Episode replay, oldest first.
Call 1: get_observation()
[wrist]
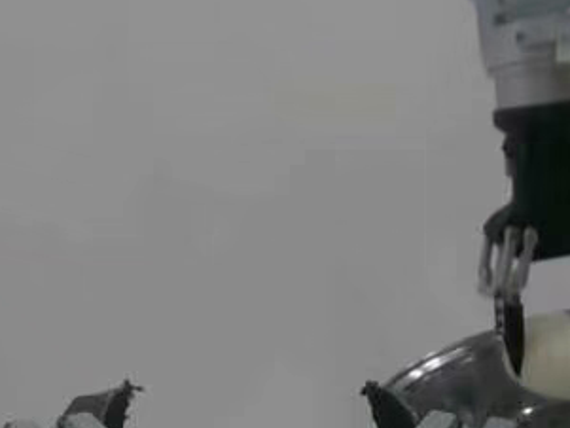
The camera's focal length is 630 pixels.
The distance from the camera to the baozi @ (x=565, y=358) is 44.1cm.
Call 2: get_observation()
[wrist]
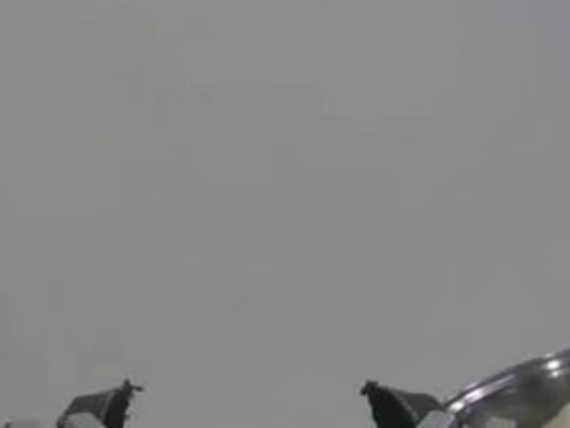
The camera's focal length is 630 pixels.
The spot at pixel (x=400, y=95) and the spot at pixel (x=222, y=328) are 32.7cm apart.
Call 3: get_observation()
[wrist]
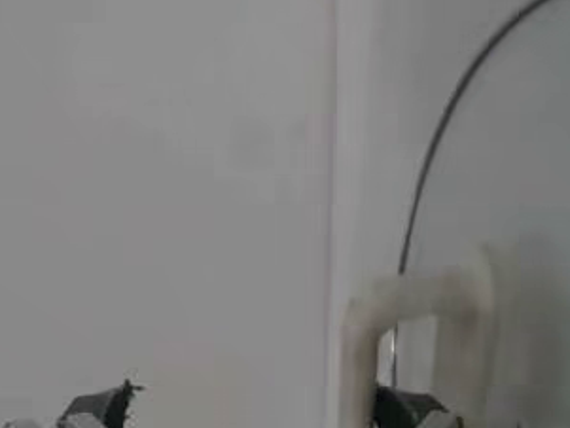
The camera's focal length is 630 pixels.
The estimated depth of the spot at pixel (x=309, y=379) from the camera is 57.3cm.
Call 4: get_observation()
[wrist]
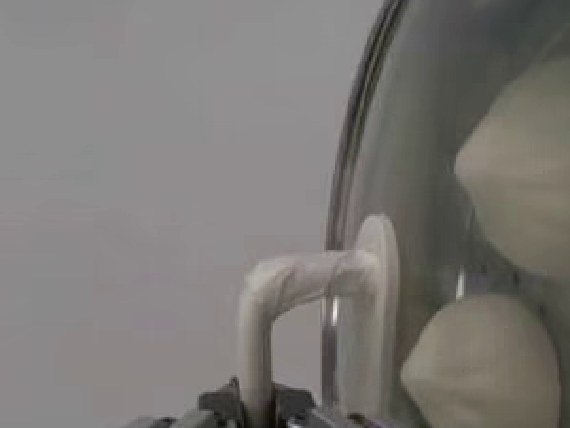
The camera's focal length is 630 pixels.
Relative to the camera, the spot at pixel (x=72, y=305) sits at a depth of 47.0cm.
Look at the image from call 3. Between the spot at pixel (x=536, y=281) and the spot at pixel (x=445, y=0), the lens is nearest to the spot at pixel (x=536, y=281).
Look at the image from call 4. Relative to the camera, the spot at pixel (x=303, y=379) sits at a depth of 51.4cm.
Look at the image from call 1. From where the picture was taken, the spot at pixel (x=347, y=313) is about 71.4cm away.
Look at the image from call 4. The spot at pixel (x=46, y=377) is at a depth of 46.5cm.
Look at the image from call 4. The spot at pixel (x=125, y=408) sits 47.9cm from the camera.
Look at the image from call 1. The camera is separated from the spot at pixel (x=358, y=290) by 71.8cm.
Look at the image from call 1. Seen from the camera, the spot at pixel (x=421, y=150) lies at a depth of 73.9cm.
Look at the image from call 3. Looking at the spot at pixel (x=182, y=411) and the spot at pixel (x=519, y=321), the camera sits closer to the spot at pixel (x=519, y=321).
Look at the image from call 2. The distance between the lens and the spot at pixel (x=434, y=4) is 73.9cm.
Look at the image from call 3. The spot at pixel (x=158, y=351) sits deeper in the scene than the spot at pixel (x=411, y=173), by 17.3cm.
